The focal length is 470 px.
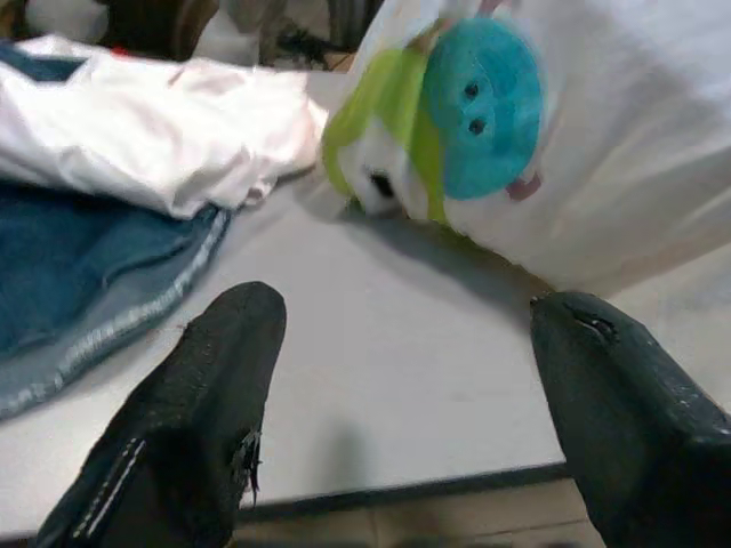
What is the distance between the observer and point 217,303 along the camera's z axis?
0.085 metres

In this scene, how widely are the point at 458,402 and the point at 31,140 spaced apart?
11.58 inches

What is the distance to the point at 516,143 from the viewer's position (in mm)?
244

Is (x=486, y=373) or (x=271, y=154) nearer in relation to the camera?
(x=486, y=373)

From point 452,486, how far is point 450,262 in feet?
0.534

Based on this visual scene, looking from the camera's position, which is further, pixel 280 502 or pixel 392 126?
pixel 392 126

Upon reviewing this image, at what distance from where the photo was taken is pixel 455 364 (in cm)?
25.7

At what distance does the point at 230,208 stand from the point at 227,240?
30 mm

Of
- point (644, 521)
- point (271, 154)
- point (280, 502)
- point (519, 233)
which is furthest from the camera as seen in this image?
point (271, 154)

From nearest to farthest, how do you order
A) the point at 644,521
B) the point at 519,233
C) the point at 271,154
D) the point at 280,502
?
1. the point at 644,521
2. the point at 280,502
3. the point at 519,233
4. the point at 271,154

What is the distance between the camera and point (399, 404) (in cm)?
23.3

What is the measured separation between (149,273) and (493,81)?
0.227 meters

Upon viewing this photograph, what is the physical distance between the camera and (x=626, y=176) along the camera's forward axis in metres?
0.211

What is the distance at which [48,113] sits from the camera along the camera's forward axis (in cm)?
29.7

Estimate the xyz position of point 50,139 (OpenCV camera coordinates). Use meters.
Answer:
(-0.196, -0.083, 0.286)

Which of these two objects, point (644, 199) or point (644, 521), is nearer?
point (644, 521)

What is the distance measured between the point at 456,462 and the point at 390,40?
238mm

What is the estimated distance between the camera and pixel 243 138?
0.358 metres

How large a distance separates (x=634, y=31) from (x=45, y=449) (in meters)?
0.305

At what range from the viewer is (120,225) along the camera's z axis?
304 millimetres

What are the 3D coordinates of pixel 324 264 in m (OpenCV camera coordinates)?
(-0.030, -0.007, 0.324)

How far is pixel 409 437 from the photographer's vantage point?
22.0 cm

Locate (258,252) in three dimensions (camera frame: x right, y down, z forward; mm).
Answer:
(-77, -15, 329)
